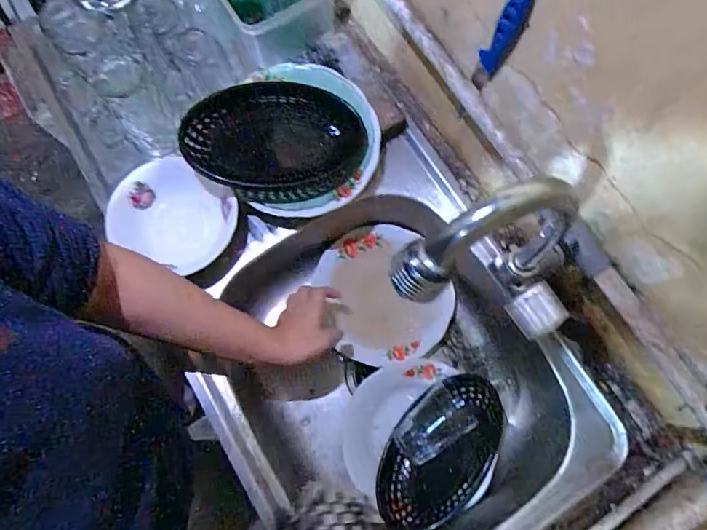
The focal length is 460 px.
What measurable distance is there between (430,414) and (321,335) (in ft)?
0.669

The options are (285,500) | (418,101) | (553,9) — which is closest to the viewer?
(553,9)

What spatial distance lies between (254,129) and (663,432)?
24.03 inches

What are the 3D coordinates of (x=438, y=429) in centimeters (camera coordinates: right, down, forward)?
(11.4, 22.2, 61.6)

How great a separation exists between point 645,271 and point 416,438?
35.3 centimetres

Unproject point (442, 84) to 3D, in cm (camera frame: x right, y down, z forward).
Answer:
(10.1, -20.6, 51.9)

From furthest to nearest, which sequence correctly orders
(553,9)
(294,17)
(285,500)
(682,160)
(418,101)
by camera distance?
(418,101) → (294,17) → (285,500) → (553,9) → (682,160)

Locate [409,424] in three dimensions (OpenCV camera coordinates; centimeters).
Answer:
(7.6, 21.8, 62.4)

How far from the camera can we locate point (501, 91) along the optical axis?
0.468m

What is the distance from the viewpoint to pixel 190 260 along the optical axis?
591 mm

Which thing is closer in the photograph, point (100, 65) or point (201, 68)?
point (100, 65)

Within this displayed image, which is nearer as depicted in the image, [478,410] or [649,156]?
[649,156]

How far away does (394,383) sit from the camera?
0.651 meters

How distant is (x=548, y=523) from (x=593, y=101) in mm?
445

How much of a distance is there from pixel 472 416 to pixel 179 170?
1.633ft

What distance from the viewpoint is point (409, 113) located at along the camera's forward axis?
65.2 centimetres

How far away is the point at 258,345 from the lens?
0.493 meters

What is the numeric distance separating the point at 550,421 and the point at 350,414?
0.277 meters

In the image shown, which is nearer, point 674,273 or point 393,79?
point 674,273

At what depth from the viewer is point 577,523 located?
0.512 meters

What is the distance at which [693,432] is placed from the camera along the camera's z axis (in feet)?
1.725

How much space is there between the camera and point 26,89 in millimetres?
646

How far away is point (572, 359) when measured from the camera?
0.556m
